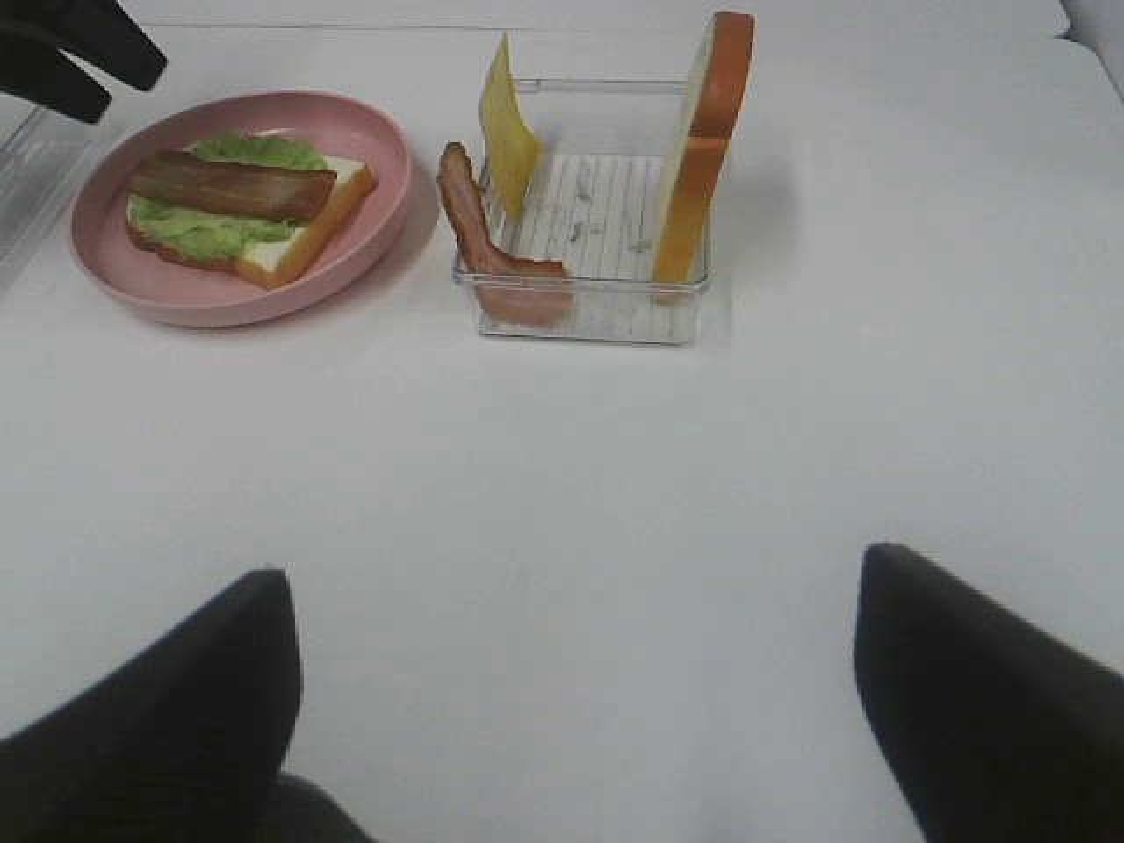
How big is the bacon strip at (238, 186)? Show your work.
Real span ≈ 12.5 cm
Edge pixels: (131, 173), (326, 198)
Span in pixels = √((326 - 131)² + (198 - 173)²) = 197 px
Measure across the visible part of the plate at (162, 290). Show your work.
Real span ≈ 20.0 cm
Edge pixels: (72, 252), (409, 168)
Span in pixels = √((409 - 72)² + (252 - 168)²) = 347 px
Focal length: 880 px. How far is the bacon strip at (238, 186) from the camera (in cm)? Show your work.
Depth = focal length · real span / span in pixels = 880 · 12.5 / 197 = 55.8 cm
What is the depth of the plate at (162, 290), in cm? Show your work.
Depth = focal length · real span / span in pixels = 880 · 20.0 / 347 = 50.7 cm
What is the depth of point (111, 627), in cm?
38.7
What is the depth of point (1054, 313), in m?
0.48
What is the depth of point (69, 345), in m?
0.50
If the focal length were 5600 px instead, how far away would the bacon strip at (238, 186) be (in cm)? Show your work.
Depth = focal length · real span / span in pixels = 5600 · 12.5 / 197 = 355.3 cm
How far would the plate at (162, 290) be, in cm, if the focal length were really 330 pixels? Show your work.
Depth = focal length · real span / span in pixels = 330 · 20.0 / 347 = 19.0 cm
